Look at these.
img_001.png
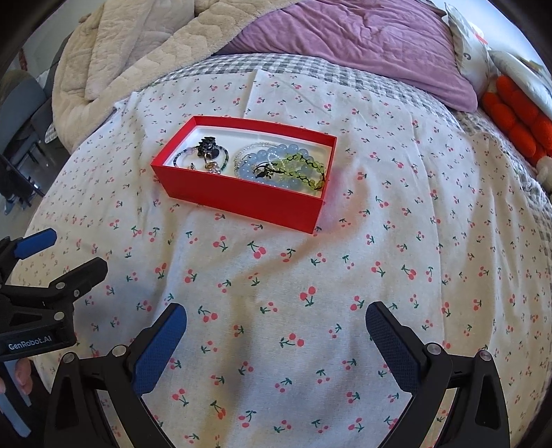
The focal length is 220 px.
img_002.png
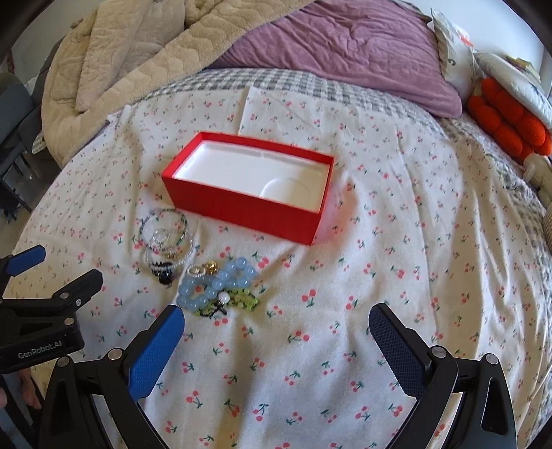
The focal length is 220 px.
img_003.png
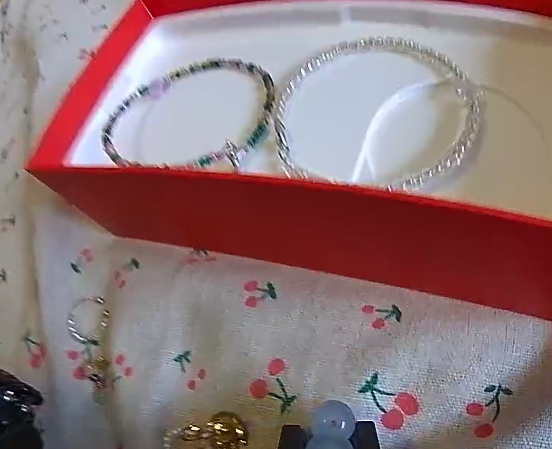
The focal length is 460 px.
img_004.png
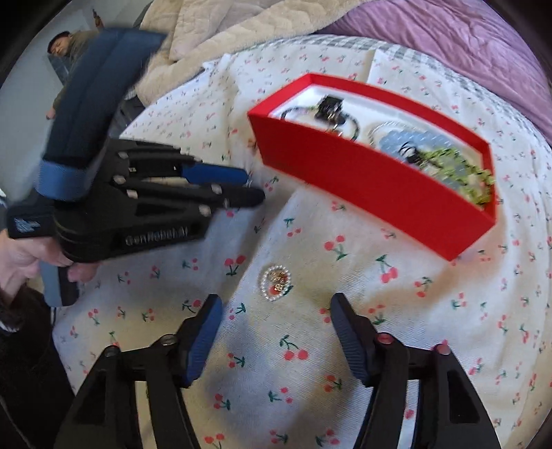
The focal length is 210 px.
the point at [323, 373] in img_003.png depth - 5.0 in
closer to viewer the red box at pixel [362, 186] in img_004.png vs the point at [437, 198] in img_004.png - the point at [437, 198] in img_004.png
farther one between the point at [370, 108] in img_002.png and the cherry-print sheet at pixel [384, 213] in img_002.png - the point at [370, 108] in img_002.png
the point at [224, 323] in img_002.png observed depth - 7.4 in
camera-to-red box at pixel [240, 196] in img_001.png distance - 7.6 in
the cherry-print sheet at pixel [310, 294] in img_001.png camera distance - 6.8 in
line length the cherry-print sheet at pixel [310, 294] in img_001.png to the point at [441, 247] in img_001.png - 6.6 in
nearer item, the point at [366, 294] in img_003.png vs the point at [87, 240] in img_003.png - the point at [366, 294] in img_003.png
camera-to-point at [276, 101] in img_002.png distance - 14.2 in
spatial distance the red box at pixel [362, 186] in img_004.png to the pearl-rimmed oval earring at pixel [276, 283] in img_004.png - 3.2 in
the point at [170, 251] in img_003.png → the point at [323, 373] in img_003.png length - 2.9 in
